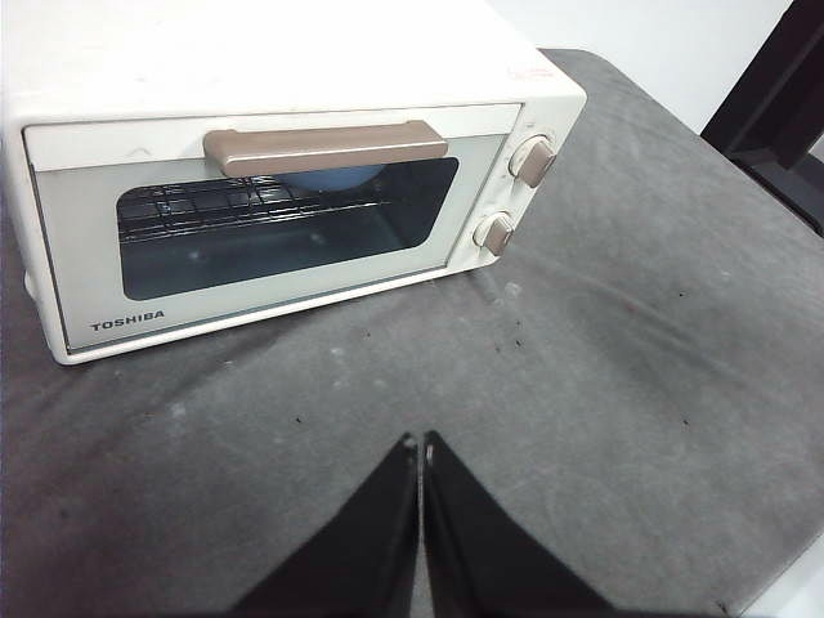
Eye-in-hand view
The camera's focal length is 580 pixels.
1. In this wrist-cam shot, is the steamer at (258, 50) right of the fingers? Return JSON.
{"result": false}
2. how far is the steamer at (258, 50) in front of gripper along the direction its pointing
Report lengths in mm. Return JSON.
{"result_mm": 245}
3. Before grasping, in my camera's picture, do I need to go up or down to point straight at the steamer at (258, 50)? Return JSON.
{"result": "up"}
